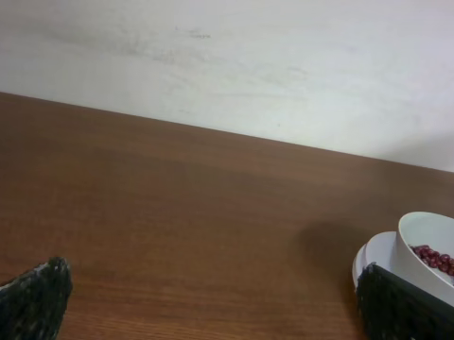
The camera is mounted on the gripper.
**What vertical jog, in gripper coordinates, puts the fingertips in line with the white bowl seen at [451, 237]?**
down: 5.3 in

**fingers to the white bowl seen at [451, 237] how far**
13.4 in

